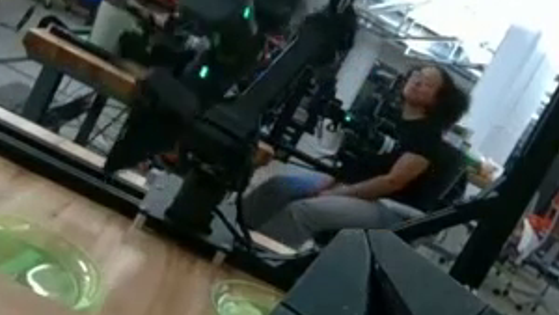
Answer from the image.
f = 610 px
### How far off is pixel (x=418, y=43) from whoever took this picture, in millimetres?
Around 4842mm.

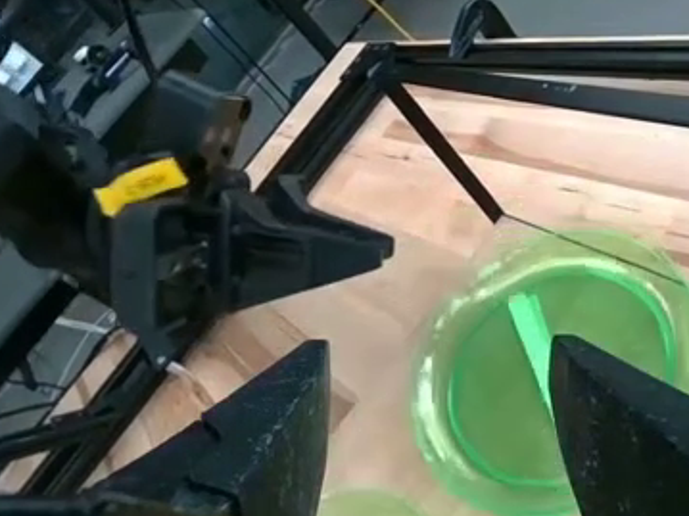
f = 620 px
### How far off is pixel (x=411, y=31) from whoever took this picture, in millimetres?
Around 2823mm.

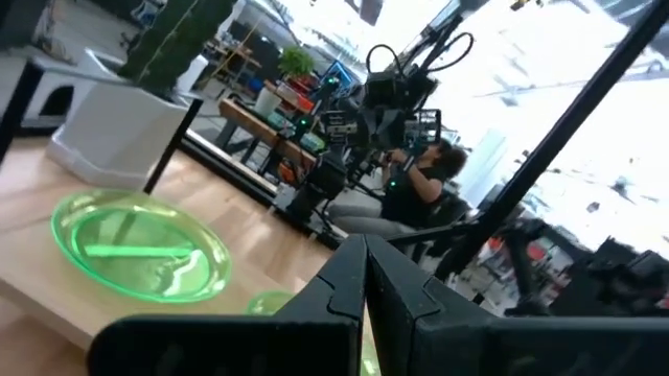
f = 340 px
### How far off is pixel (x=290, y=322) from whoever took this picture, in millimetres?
Around 35mm.

